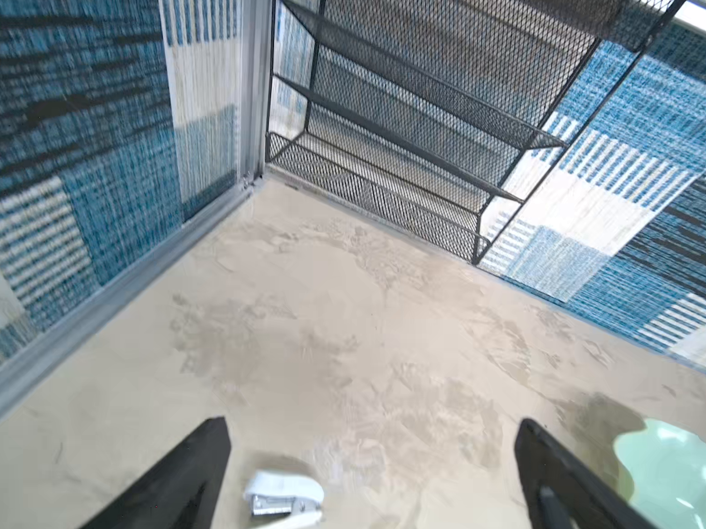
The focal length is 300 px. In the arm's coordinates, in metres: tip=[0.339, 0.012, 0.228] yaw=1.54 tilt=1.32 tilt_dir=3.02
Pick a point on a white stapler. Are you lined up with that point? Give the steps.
White stapler: pixel (283, 499)
Where the gripper would land if it went straight down: below the image
Gap right in the image ~ -0.002 m
Gap up in the image ~ 0.025 m
Image right, in the arm's axes = (cos(yaw), sin(yaw)) = (cos(1.54), sin(1.54)) = (0.031, 1.000)
Image up, in the arm's axes = (-sin(yaw), cos(yaw)) = (-1.000, 0.031)
Move = gap right * image right + gap up * image up = -0.002 * (0.031, 1.000) + 0.025 * (-1.000, 0.031) = (-0.025, -0.001) m
New position = tip + move = (0.339, 0.012) + (-0.025, -0.001) = (0.314, 0.011) m
Length of the move = sqrt((-0.025)**2 + (-0.001)**2) = 0.025 m
Lined up (within 0.02 m)? 0.025 >= 0.02, so no
